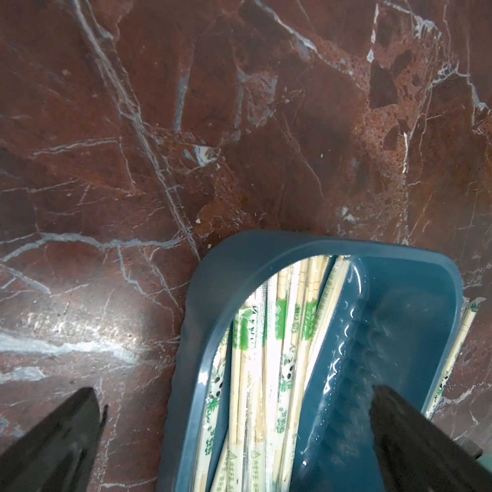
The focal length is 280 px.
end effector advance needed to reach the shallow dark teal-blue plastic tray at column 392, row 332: 4 in
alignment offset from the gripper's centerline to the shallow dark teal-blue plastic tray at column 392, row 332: 5 in right, 2 in down
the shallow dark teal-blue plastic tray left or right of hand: right
